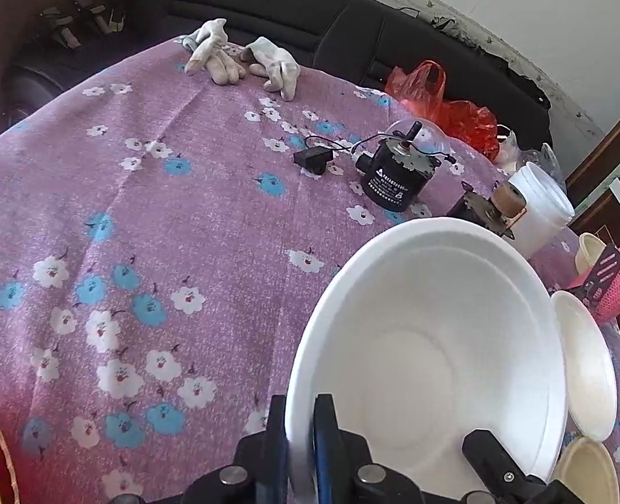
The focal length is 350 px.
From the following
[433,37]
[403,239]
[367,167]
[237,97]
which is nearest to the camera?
[403,239]

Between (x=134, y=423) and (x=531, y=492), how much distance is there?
7.70 inches

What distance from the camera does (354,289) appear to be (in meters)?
0.117

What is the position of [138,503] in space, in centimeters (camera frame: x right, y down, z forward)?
(-3.8, 5.4, 5.6)

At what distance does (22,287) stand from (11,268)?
0.065 feet

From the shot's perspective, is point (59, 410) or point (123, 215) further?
point (123, 215)

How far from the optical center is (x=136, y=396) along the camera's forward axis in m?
0.159

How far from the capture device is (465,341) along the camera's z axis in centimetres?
16.7

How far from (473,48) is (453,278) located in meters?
1.511

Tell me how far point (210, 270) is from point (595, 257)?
0.629 m

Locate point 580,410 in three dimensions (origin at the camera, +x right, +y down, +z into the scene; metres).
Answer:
(0.282, 0.146, 0.254)

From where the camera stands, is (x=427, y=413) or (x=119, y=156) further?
(x=119, y=156)

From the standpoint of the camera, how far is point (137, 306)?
192mm

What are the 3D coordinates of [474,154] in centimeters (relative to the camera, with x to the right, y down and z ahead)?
(27.4, -17.5, 53.5)

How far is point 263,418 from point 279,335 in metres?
0.055

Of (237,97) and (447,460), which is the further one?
(237,97)

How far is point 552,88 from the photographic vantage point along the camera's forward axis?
4.100 feet

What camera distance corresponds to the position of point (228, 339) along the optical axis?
0.201 meters

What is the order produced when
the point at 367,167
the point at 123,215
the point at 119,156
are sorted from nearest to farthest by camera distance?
the point at 123,215, the point at 119,156, the point at 367,167

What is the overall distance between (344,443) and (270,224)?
0.204 metres

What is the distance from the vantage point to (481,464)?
0.131m

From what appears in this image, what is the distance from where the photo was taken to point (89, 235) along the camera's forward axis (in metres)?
0.207

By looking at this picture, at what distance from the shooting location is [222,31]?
16.10 inches
